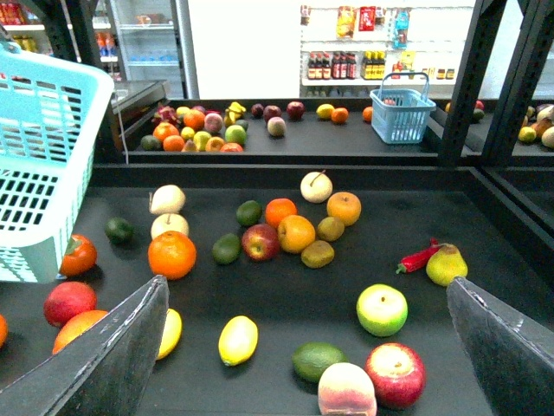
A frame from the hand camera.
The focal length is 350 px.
**Can you see whether the lemon @ [238, 340] or the shelf @ [398, 217] is farther from the camera? Tell me briefly.**
The shelf is more distant.

**The lemon @ [238, 340] from the shelf @ [398, 217], distance, in inches? Tell me briefly.**
I'd say 22 in.

